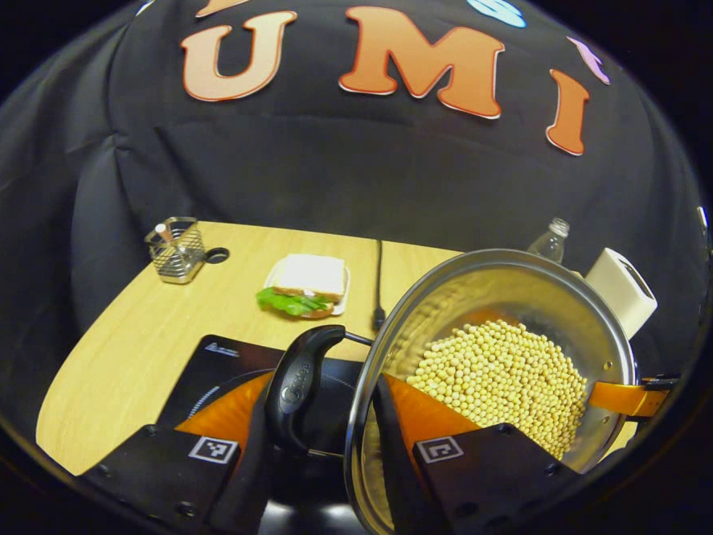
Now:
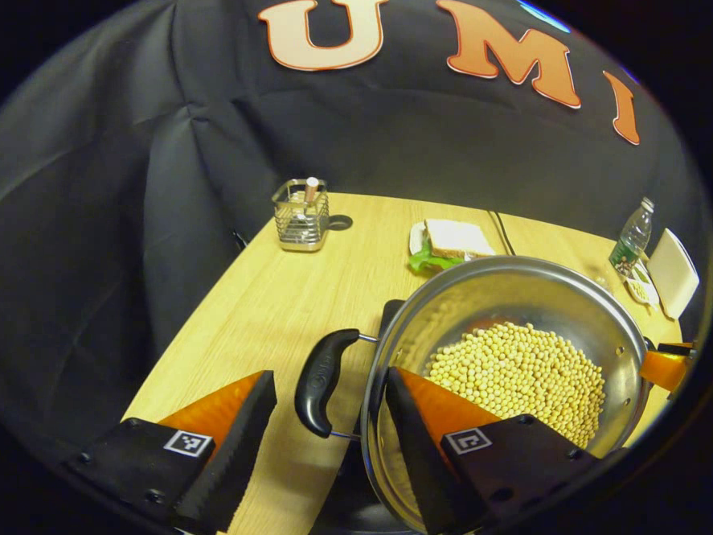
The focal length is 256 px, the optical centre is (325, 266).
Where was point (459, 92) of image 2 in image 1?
[350, 113]
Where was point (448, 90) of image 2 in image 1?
[338, 113]
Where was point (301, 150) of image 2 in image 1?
[209, 178]
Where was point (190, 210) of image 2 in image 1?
[113, 234]
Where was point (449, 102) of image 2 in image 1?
[334, 124]
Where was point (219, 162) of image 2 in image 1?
[139, 190]
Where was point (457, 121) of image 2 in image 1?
[342, 142]
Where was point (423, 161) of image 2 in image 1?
[309, 183]
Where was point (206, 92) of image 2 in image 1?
[133, 124]
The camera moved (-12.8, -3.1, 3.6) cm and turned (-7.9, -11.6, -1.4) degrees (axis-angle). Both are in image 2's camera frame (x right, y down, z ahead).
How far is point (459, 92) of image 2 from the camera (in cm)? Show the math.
Match in image 1: (350, 113)
Lens distortion: too large to triangulate
Depth by eye ~ 33.5 cm
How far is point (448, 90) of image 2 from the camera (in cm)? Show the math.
Match in image 1: (338, 113)
Lens distortion: too large to triangulate
Depth by eye ~ 34.1 cm
